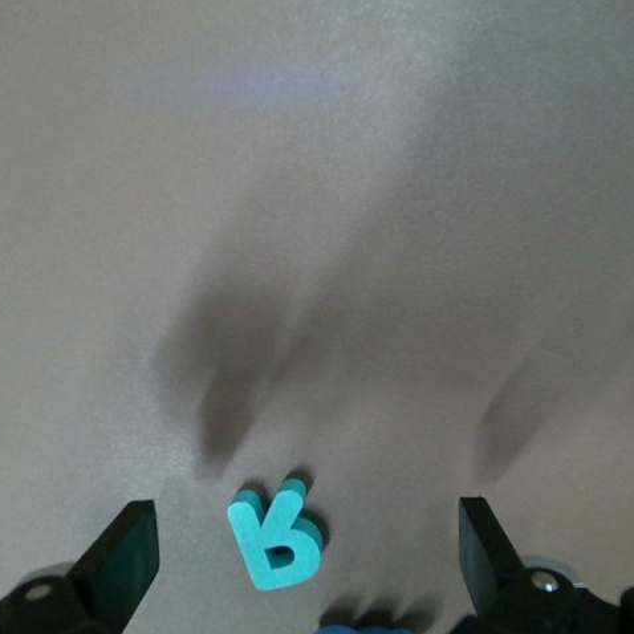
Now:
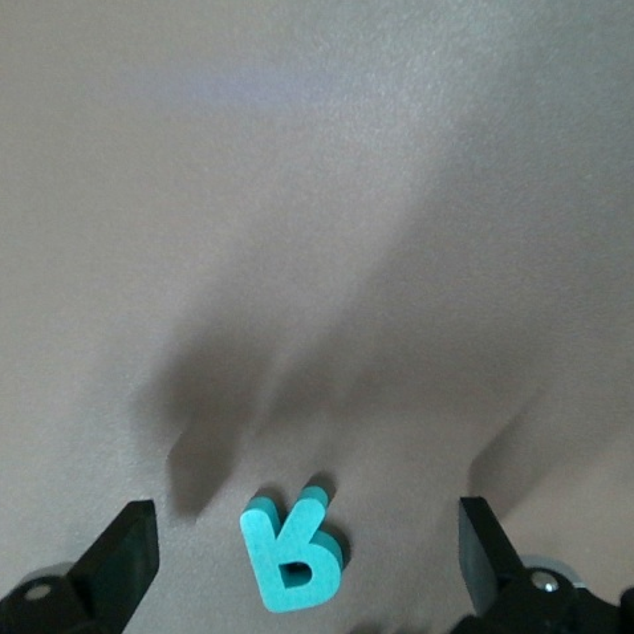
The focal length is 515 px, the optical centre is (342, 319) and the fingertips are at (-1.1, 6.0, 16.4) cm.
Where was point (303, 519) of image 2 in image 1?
[283, 509]
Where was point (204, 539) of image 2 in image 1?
[197, 529]
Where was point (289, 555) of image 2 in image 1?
[273, 540]
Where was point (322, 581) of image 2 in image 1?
[304, 562]
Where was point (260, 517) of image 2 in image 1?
[245, 509]
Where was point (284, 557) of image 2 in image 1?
[269, 542]
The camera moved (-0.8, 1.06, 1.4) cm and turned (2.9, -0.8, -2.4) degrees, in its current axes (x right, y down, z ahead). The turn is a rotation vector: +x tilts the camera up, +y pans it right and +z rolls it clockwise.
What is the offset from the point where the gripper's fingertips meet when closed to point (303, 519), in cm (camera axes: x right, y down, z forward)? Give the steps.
In image 1: (283, 509)
Lens distortion: small
With the camera's turn undone = (283, 509) rotated by (-2.9, 0.8, 2.4) degrees = (281, 536)
Parallax in x = 281 - 303 = -22 px
Pixels from centre = 281 - 342 = -61 px
Depth = (focal length * move right - pixels from centre * move ahead) / parallax = (515 * (-0.8) - (-61) * 1.4) / (-22) = (-412 - (-85.4)) / (-22) = -326.6 / (-22) = 14.8 cm
Right of the camera = (x - centre x) * depth / focal length = (303 - 342) * 14.8 / 515 = -1.1 cm
Down from the camera = (y - centre y) * depth / focal length = (519 - 319) * 14.8 / 515 = 5.7 cm
Offset = (right, down, depth) - fingertips = (-1.1, 5.7, 14.8) - (-1.1, 6.0, 16.4) = (0.0, -0.3, -1.6) cm
Between the fingers? yes
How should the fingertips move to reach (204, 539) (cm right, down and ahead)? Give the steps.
In image 1: (197, 529)
Lens distortion: small
With the camera's turn undone = (197, 529) rotated by (-2.9, 0.8, 2.4) degrees = (192, 553)
Parallax in y = 553 - 539 = 14 px
Pixels from centre = 553 - 319 = 234 px
Depth = (focal length * move down - pixels from centre * move ahead) / parallax = (515 * 1.06 - 234 * 1.4) / 14 = (545.9 - 327.6) / 14 = 218.3 / 14 = 15.6 cm
Right of the camera = (x - centre x) * depth / focal length = (204 - 342) * 15.6 / 515 = -4.2 cm
Down from the camera = (y - centre y) * depth / focal length = (539 - 319) * 15.6 / 515 = 6.7 cm
Offset = (right, down, depth) - fingertips = (-4.2, 6.7, 15.6) - (-1.1, 6.0, 16.4) = (-3.1, 0.7, -0.8) cm
Between the fingers? maybe
